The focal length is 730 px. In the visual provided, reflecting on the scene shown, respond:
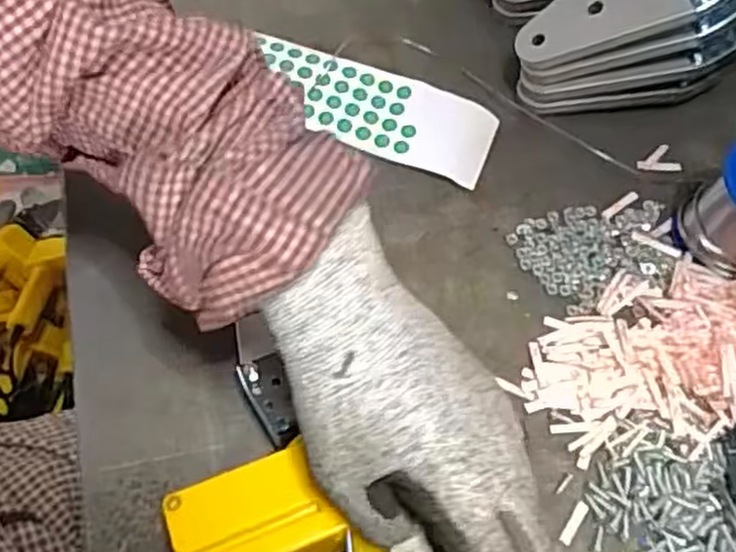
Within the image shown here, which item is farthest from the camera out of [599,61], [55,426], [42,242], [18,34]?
[42,242]

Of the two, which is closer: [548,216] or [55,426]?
[548,216]

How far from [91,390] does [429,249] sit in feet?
0.67

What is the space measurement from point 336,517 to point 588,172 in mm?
270

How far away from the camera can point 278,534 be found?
31.2cm

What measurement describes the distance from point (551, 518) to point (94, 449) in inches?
9.16

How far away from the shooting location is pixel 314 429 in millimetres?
281

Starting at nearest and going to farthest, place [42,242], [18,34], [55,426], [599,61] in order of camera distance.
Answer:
[18,34] < [599,61] < [55,426] < [42,242]

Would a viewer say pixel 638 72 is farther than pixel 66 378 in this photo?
No

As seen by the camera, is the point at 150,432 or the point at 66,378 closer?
the point at 150,432

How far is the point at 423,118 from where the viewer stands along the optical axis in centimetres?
47.0

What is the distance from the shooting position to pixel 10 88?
262 millimetres

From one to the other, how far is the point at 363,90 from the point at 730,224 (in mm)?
233

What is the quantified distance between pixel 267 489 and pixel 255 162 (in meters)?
0.15

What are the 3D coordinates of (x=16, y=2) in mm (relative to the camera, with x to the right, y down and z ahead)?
(-124, -96, 247)

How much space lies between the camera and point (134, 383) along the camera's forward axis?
0.39m

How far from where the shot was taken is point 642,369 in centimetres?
40.0

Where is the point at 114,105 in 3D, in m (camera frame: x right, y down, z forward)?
(-0.095, -0.064, 0.268)

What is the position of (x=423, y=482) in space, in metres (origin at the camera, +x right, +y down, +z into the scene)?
(0.019, 0.072, 0.263)

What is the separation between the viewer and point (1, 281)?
1.01 m

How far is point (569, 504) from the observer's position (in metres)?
0.38

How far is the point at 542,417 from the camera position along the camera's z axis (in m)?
0.40

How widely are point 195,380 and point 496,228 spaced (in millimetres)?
197
